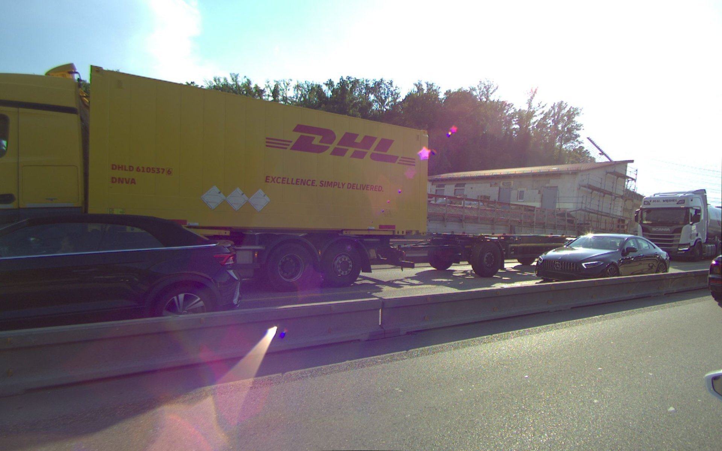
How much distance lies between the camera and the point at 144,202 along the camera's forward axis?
22.0ft

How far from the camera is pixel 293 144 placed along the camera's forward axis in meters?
8.12

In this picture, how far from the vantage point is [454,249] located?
1322 cm

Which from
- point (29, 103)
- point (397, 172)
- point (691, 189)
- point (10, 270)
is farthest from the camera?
point (691, 189)

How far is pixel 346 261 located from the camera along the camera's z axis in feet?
29.2

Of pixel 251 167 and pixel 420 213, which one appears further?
pixel 420 213

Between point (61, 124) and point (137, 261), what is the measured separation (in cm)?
351

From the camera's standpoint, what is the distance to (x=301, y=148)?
8.21 metres

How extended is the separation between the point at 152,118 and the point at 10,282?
3.90 metres

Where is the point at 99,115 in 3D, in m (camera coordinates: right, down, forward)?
(-4.49, -1.85, 6.29)

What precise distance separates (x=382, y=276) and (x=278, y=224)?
3531 mm

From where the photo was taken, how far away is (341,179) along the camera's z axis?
876 cm

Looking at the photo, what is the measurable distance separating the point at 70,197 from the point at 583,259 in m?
11.2

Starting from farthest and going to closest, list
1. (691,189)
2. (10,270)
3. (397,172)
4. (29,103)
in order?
(691,189)
(397,172)
(29,103)
(10,270)

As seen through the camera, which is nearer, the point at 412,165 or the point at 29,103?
the point at 29,103

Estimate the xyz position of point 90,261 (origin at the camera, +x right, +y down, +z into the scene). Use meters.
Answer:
(-3.01, 0.35, 4.08)

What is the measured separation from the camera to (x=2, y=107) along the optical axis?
575 centimetres

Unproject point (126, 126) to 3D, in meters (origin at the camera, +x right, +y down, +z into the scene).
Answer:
(-4.19, -1.73, 6.53)

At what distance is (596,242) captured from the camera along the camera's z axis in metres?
11.7

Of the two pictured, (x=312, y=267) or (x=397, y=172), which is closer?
(x=312, y=267)

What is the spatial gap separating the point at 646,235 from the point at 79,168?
84.5 ft

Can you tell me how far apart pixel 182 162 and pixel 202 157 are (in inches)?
14.8

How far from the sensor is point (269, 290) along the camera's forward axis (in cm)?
794
